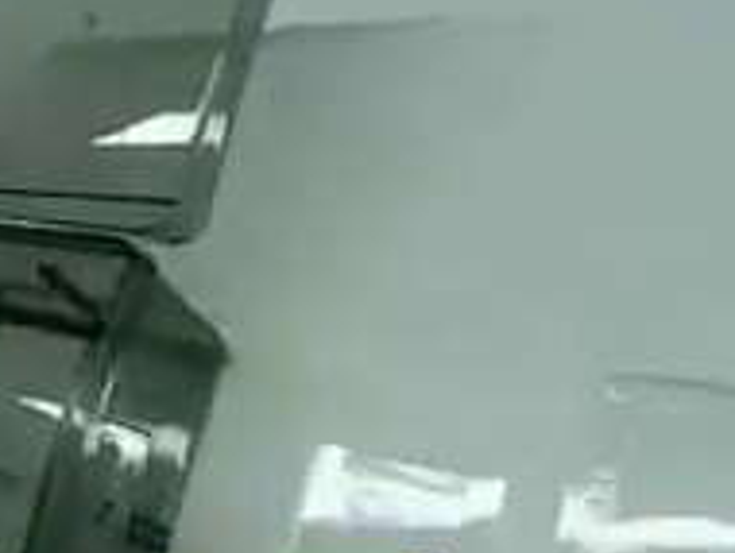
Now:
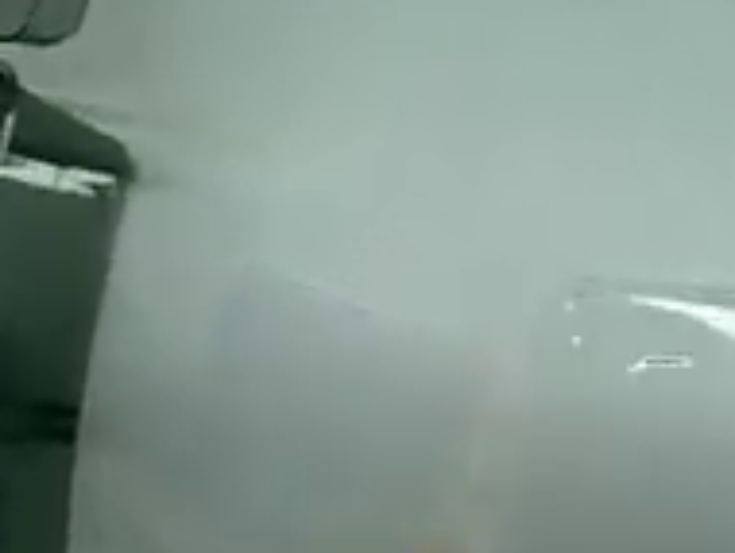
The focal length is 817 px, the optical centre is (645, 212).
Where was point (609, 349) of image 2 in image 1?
[600, 479]
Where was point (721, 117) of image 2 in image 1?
[679, 308]
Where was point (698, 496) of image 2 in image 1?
out of view
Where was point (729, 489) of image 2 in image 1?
out of view
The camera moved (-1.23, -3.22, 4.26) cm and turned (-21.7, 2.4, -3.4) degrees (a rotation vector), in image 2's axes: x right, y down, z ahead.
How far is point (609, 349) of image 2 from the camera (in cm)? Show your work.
In image 1: (600, 479)
Lens distortion: too large to triangulate
Estimated depth ~ 13.1 cm
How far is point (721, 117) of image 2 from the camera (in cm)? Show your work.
In image 1: (679, 308)
Lens distortion: small
Without the rotation = (679, 308) rotated by (21.7, -2.4, 3.4) degrees = (648, -6)
Parallax in y = -6 - 117 = -123 px
Pixels from centre = -6 - 212 = -218 px
Depth = (focal length * move down - pixels from centre * move ahead) / parallax = (817 * (-3.22) - (-218) * 4.26) / (-123) = (-2630.74 - (-928.68)) / (-123) = -1702.06 / (-123) = 13.8 cm
